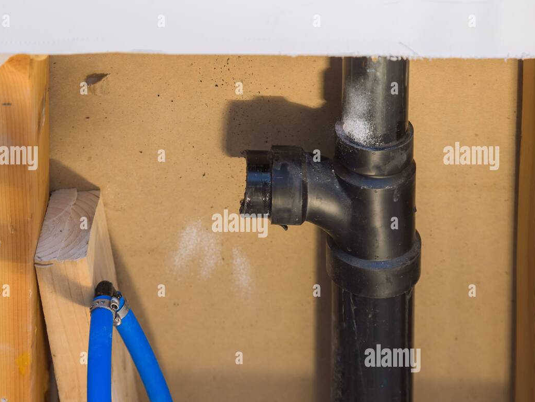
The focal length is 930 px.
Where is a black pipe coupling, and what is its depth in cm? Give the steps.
Pixel: (346, 208)
Edges: (245, 151), (419, 258)
Apparent size = √((419 − 245)² + (258 − 151)²) = 204 px
Real size ≈ 15.1 cm
Distance from the camera = focal length × real size ÷ apparent size = 930 × 15.1 ÷ 204 = 68.8 cm
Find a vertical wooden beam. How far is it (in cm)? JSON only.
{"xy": [11, 255], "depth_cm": 70.2}
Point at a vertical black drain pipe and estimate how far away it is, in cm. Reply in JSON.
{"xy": [359, 244], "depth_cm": 70.1}
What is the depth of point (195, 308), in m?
0.801
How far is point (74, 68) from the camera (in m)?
0.740
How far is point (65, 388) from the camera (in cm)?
73.2
